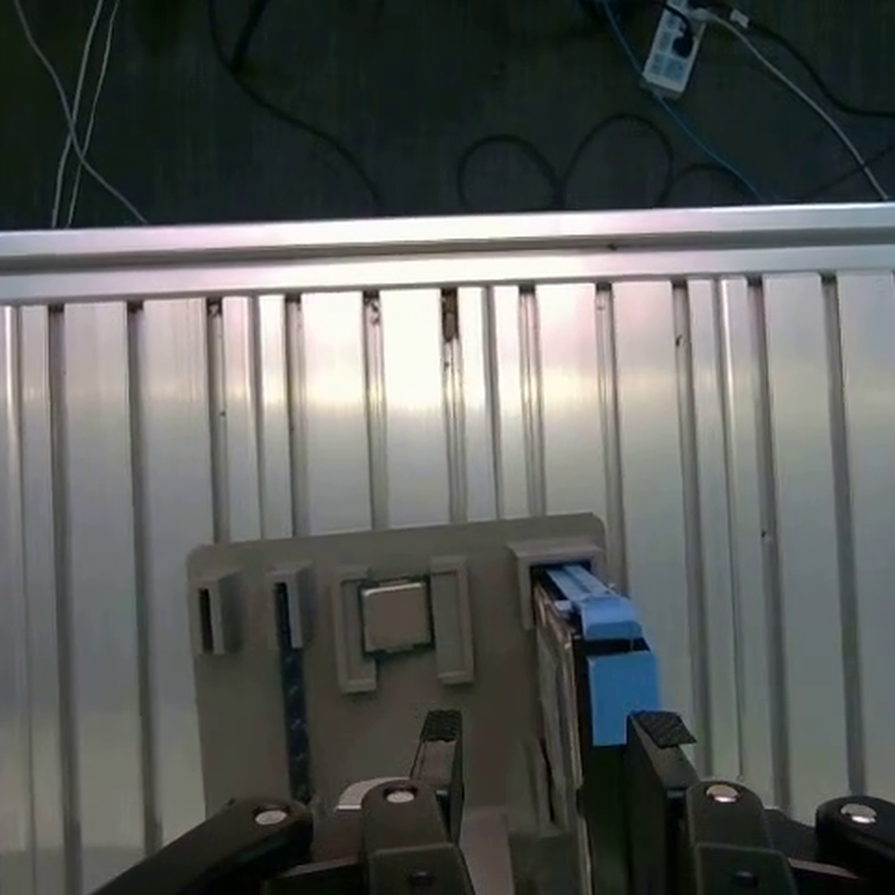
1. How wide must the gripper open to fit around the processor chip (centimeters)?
That'd be about 3.2cm.
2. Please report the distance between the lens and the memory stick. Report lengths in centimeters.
The camera is 34.8cm from the memory stick.
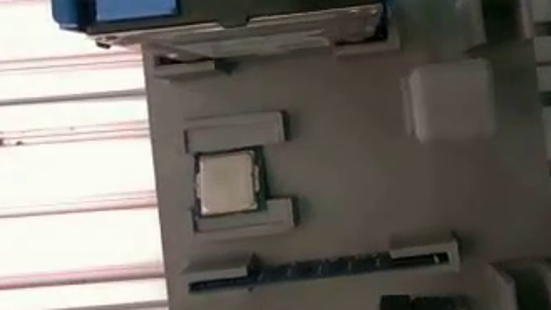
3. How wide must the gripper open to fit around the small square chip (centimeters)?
That'd be about 3.4cm.
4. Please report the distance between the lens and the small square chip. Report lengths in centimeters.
The camera is 35.7cm from the small square chip.
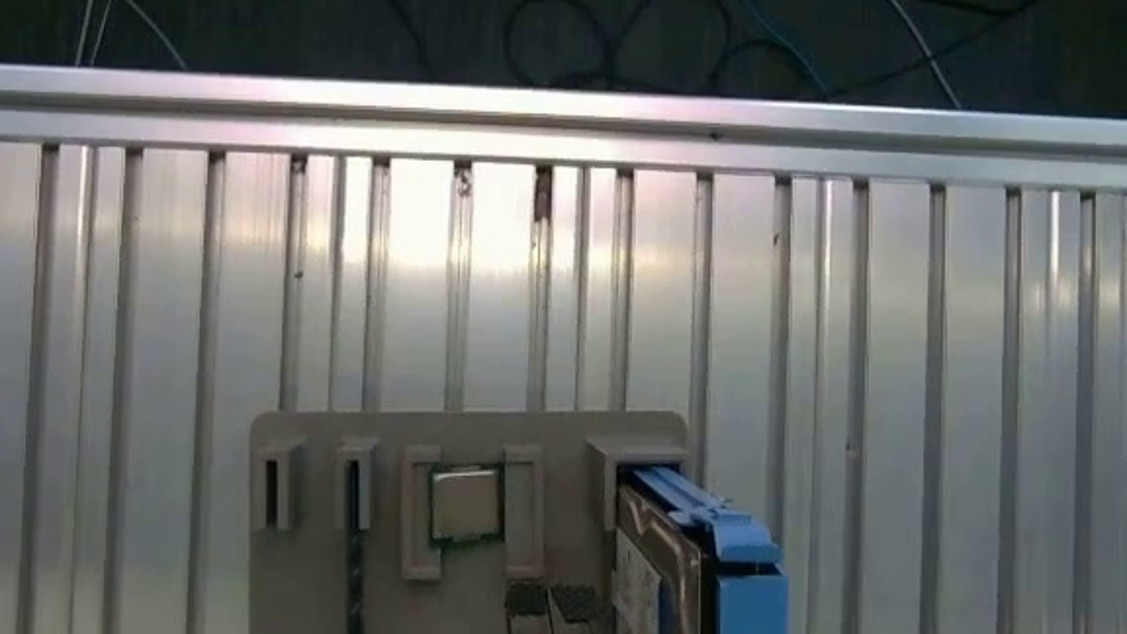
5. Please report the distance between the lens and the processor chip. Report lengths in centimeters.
The camera is 35.7cm from the processor chip.
